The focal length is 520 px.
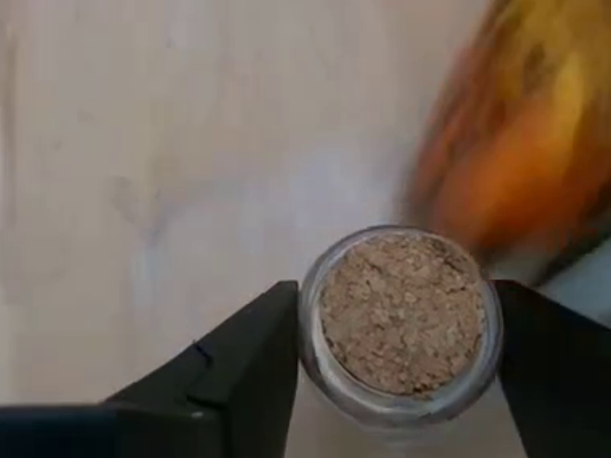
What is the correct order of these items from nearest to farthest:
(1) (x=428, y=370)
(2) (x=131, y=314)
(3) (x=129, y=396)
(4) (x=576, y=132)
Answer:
(3) (x=129, y=396)
(1) (x=428, y=370)
(4) (x=576, y=132)
(2) (x=131, y=314)

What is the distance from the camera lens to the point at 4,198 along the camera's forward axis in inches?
6.67

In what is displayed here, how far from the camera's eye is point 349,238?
3.97 inches

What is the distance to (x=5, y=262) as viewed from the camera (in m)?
0.163

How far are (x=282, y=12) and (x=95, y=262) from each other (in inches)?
4.28

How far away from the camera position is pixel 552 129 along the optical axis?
123mm

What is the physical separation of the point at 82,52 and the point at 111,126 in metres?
0.032

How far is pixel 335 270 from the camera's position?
98 mm

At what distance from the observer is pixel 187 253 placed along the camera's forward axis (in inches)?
6.46

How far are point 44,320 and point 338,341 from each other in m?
0.106

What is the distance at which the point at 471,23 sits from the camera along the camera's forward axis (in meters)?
0.188

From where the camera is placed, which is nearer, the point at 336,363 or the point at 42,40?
the point at 336,363

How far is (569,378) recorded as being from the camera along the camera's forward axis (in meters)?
0.071

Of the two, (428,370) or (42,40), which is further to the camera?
(42,40)

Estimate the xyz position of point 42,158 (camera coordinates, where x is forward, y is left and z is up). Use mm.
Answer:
(173, 85, 23)

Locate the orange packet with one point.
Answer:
(597, 97)

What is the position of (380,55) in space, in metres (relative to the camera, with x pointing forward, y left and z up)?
(0.184, -0.027, 0.063)

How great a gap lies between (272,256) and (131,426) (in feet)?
0.405
